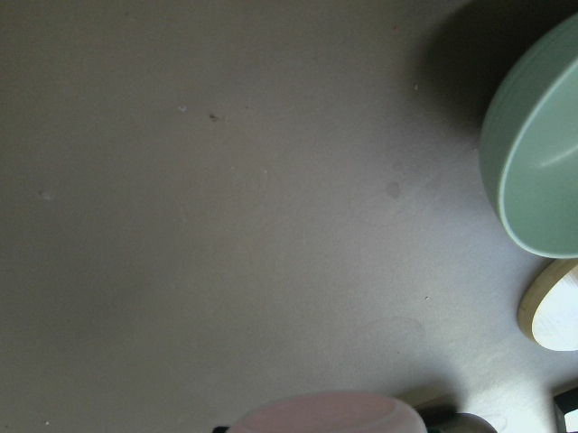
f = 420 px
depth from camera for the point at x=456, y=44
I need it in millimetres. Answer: 201 millimetres
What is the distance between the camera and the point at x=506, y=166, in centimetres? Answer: 17.7 centimetres
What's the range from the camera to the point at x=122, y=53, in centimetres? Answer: 17.7 centimetres
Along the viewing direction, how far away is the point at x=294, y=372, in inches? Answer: 13.4 inches
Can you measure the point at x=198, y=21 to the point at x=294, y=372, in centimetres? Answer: 27.0 centimetres
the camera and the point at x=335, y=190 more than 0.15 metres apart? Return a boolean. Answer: true
